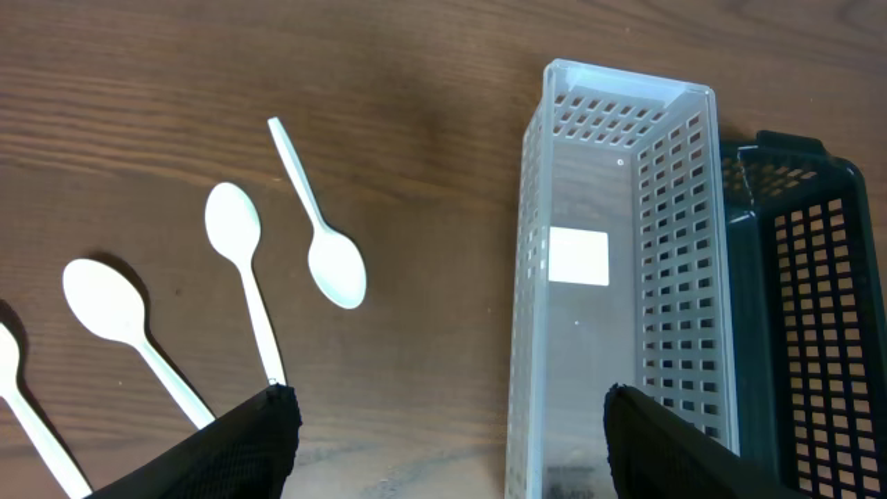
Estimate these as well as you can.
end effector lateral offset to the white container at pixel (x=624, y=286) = right 6 in
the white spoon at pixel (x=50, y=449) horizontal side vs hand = left
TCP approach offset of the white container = 10 in
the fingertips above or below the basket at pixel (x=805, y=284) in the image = below
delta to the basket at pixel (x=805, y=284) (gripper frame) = right 11 in, down 4 in and forward 9 in
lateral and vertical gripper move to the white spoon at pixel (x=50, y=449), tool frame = left 10 in and down 7 in
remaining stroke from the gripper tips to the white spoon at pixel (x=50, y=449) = 5 in
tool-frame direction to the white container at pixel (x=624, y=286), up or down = down
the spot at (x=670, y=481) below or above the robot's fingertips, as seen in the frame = below
